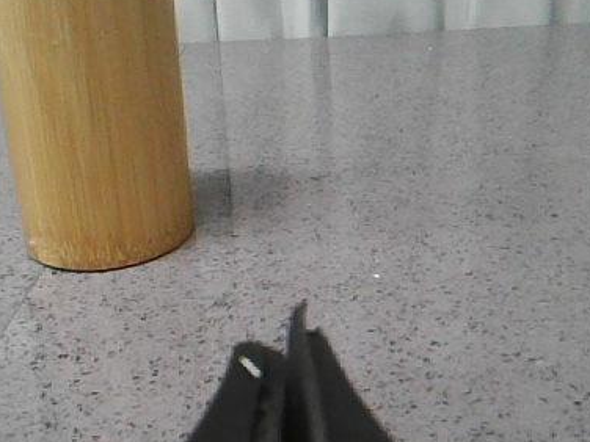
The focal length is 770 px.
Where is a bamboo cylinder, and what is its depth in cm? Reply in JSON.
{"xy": [82, 39], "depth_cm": 30.5}
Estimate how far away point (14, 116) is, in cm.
32.7
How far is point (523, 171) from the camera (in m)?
0.421
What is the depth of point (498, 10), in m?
0.733
